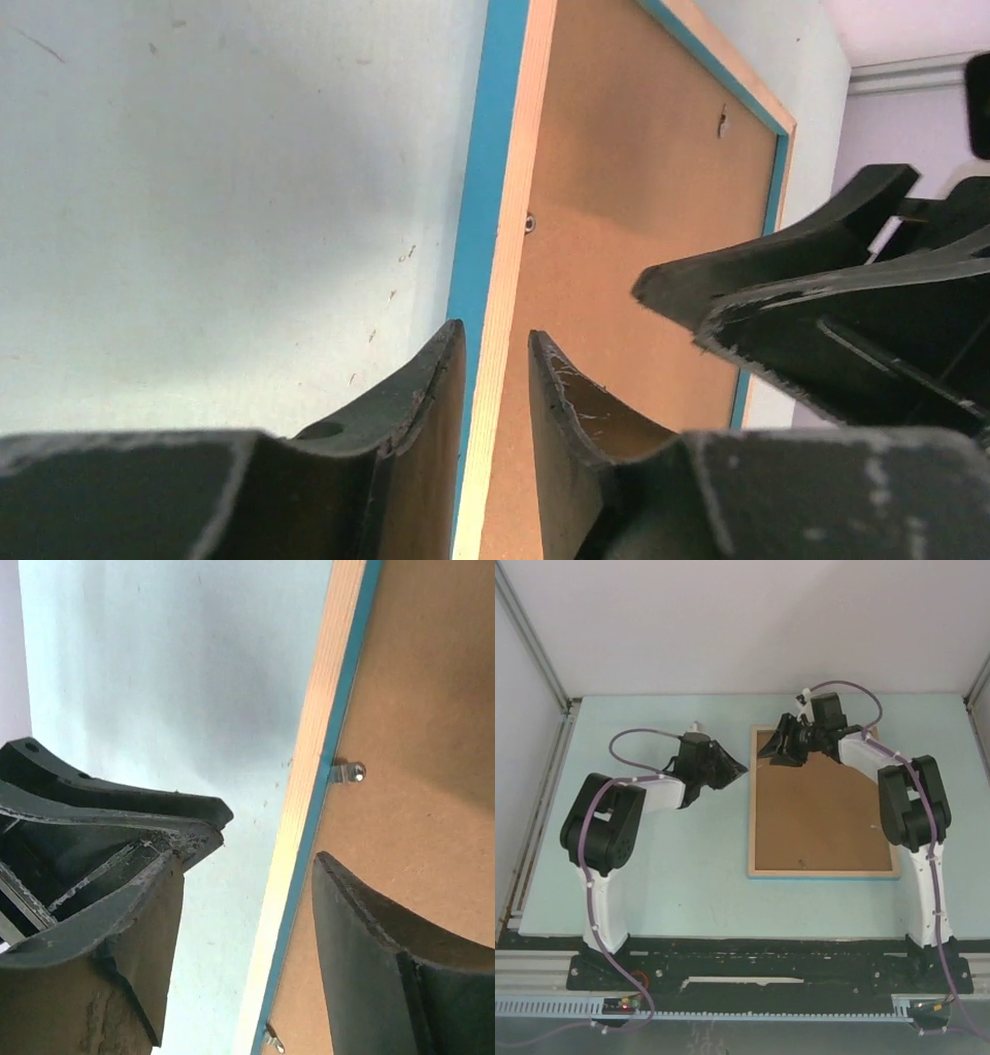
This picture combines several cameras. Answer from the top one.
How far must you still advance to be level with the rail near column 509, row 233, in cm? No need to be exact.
I'd say 5 centimeters.
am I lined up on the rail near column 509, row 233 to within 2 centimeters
yes
